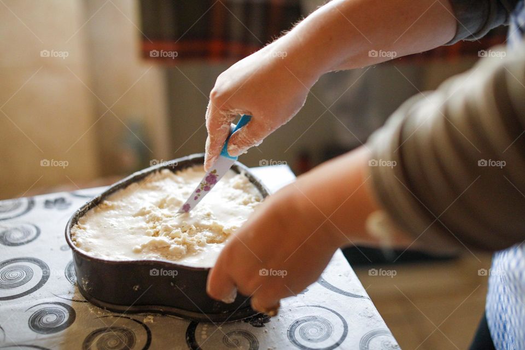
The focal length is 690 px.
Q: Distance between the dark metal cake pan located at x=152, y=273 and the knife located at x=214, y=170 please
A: 6.4in
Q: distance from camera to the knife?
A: 32.8in
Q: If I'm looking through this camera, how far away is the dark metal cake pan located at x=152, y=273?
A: 28.7in
